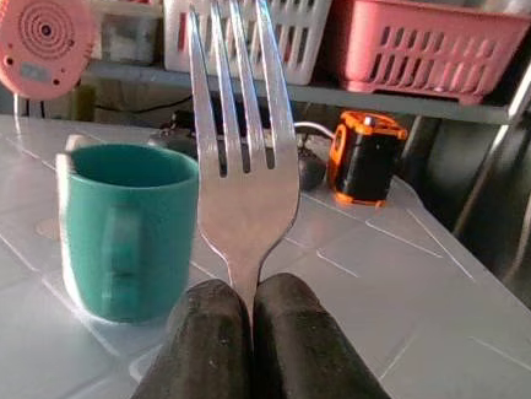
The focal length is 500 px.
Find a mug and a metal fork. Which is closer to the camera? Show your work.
Mug: pixel (128, 197), depth: about 24.6 cm
Metal fork: pixel (248, 206), depth: about 11.2 cm
Compare the depths: 11.2 < 24.6
Closer: metal fork
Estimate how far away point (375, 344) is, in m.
0.323
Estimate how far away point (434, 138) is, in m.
1.010
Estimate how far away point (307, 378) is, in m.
0.065
